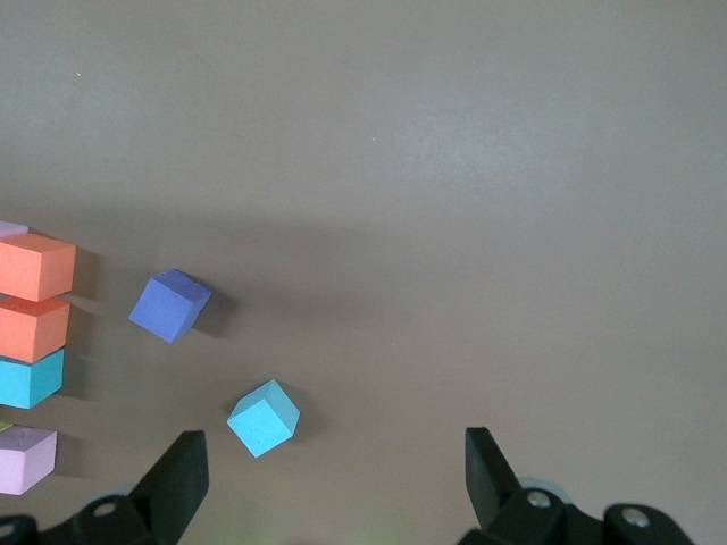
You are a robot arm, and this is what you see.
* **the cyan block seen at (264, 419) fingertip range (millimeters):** 410
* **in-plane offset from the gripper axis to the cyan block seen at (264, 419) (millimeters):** 111 to the left; 162 down
